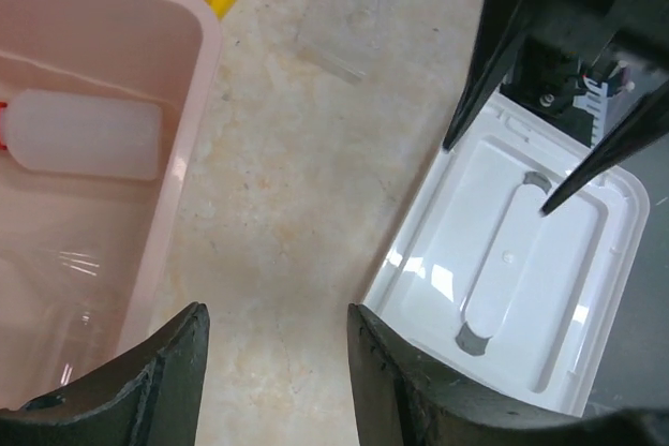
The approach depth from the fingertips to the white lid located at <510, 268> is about 196 millimetres.
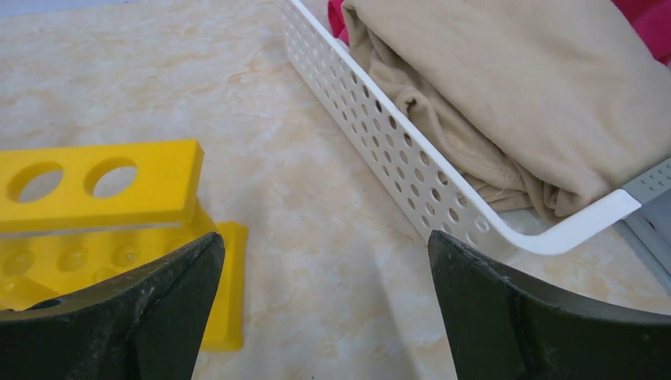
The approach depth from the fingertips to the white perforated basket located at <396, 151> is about 69 millimetres.
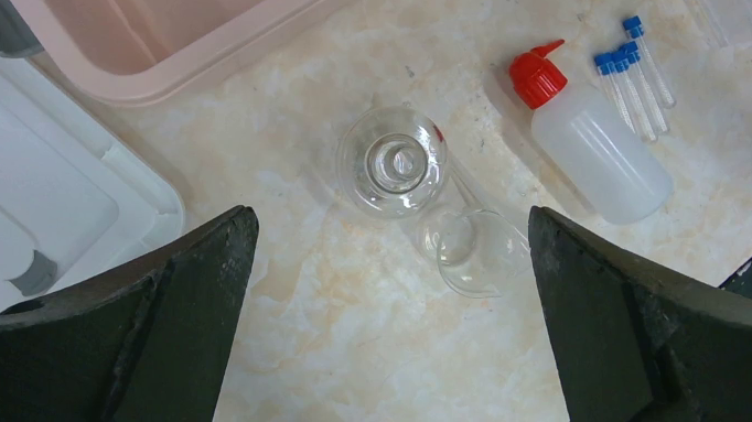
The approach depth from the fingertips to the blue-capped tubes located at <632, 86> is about 225 millimetres.
